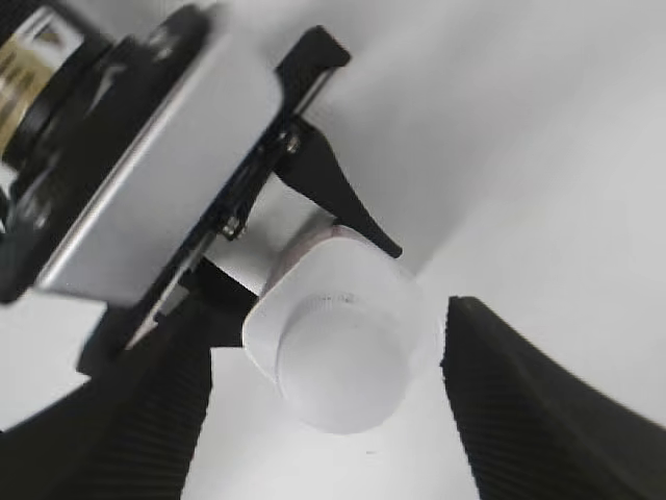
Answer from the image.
Q: distance between the cap near (338, 370) and the surface at (527, 296)? Answer: ~0.156m
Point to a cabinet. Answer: No cabinet in view
Estimate the camera's range to the surface at (84, 303). Answer: ~0.273m
